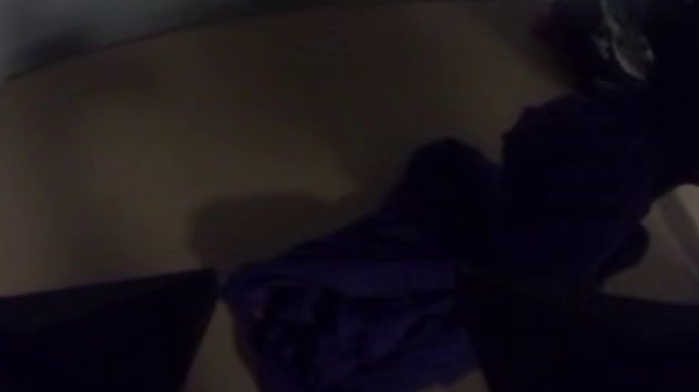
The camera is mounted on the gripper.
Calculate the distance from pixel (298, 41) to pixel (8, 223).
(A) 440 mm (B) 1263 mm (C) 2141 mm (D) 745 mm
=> A
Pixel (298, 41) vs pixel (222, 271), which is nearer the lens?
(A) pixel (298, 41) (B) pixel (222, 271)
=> B
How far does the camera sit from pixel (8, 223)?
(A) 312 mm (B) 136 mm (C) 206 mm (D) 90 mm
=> A
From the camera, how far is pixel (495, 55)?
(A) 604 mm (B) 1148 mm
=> A
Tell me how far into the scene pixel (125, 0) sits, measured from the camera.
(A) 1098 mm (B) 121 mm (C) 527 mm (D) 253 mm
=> C
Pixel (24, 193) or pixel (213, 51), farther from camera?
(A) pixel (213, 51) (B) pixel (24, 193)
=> A
